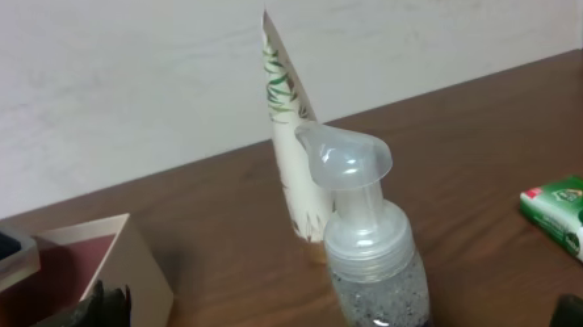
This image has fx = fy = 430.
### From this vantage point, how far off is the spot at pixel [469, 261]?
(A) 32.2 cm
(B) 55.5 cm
(A)

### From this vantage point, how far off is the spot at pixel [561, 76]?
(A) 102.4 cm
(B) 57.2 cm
(B)

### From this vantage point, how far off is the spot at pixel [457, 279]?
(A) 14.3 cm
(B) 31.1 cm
(B)

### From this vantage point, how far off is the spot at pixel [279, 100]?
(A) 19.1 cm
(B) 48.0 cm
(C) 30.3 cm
(C)

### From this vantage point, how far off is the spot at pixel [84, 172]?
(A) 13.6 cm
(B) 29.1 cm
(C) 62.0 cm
(C)

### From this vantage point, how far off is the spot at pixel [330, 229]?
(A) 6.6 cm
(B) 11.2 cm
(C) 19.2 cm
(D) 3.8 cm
(C)

